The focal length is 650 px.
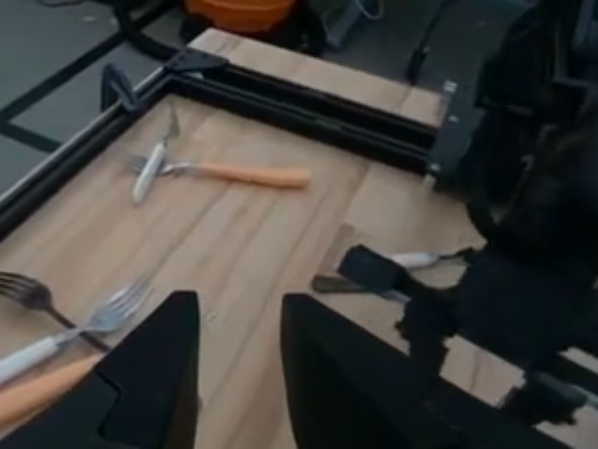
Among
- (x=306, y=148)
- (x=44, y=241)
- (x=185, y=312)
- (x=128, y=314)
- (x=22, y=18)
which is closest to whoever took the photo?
(x=185, y=312)

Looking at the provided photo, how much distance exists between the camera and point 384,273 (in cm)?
37.7

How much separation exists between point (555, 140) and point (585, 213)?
53mm

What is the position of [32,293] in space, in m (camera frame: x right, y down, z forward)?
(-0.205, 0.053, 0.471)

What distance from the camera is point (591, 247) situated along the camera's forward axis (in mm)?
318

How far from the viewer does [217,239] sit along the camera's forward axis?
22.63 inches

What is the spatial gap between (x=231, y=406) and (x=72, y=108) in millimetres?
1992

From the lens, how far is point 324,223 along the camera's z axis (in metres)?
0.620

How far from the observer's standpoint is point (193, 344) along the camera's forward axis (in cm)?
8.7

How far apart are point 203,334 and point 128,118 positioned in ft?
0.964

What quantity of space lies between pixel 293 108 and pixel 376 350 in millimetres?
668

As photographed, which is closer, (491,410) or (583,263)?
(491,410)

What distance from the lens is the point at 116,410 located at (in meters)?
0.063

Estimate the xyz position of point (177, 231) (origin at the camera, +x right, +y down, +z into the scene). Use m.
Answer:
(-0.110, 0.006, 0.572)

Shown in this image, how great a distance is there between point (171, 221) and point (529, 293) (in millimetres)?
343

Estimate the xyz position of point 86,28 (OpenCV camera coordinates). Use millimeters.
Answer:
(-931, -860, 2700)

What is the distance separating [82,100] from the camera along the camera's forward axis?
2.263 meters

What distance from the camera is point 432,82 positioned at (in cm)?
267.8

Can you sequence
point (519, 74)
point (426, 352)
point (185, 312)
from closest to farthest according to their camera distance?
1. point (185, 312)
2. point (426, 352)
3. point (519, 74)

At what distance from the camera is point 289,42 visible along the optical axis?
278.2 cm

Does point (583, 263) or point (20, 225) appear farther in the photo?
point (20, 225)

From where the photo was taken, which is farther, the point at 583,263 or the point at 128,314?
the point at 128,314

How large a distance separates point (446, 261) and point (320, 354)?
1.770ft
